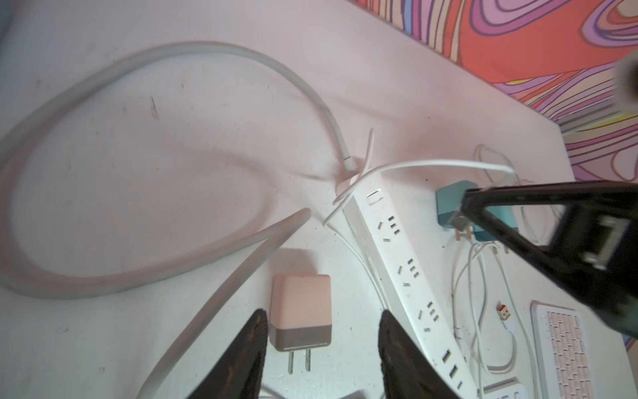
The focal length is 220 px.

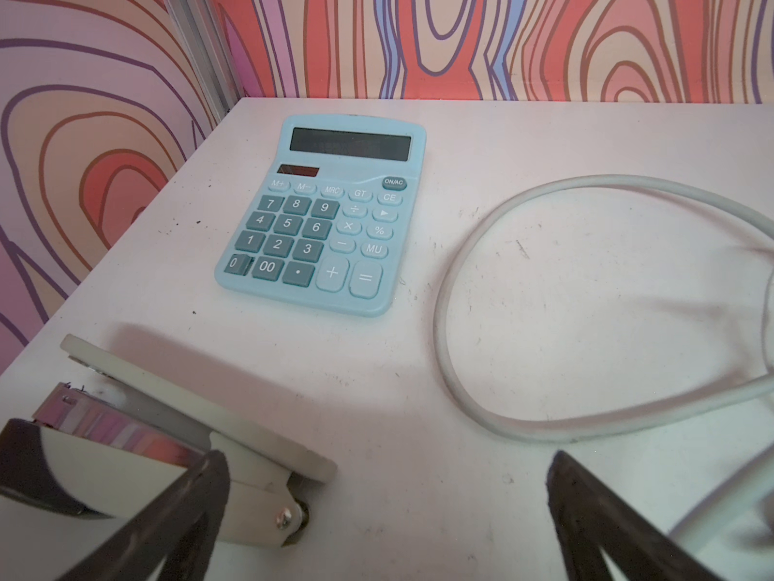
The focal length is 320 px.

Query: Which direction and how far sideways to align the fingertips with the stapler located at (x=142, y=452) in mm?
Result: 99 millimetres to the left
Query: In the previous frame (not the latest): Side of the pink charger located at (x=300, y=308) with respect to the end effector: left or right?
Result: left
